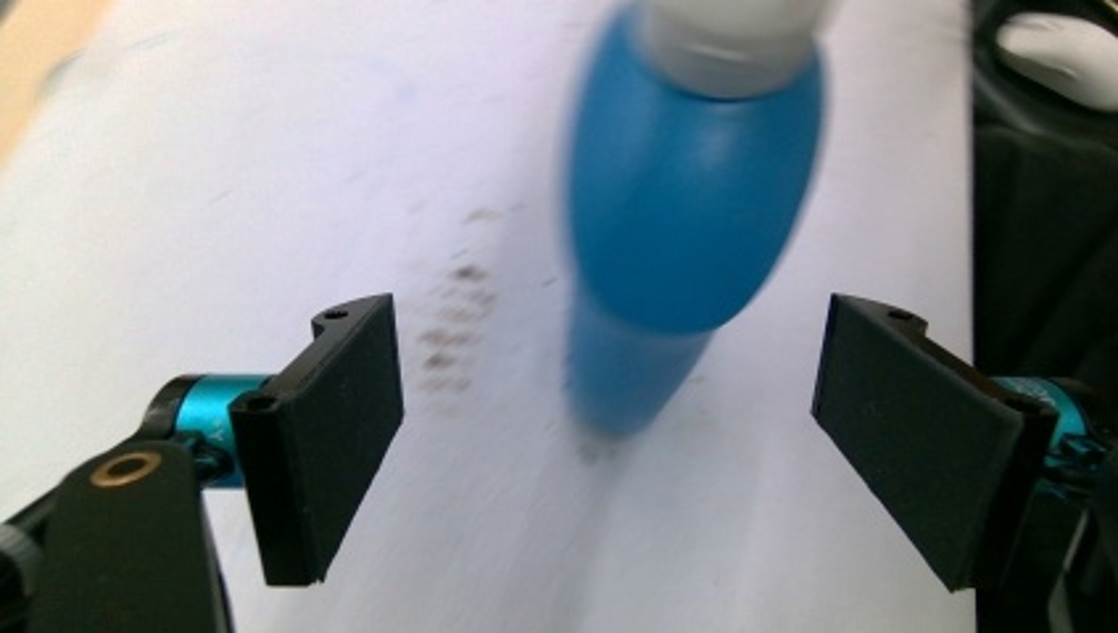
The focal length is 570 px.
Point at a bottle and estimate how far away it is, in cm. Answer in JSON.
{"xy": [700, 109], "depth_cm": 10.1}
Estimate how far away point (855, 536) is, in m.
0.24
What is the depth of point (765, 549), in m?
0.24
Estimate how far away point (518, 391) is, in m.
0.26
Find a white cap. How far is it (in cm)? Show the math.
Position in the image: (729, 46)
Edges: (642, 48), (810, 48)
Apparent size = 810 − 642 = 168 px
Real size ≈ 2.8 cm
Depth = focal length × real size / apparent size = 570 × 2.8 / 168 = 9.5 cm
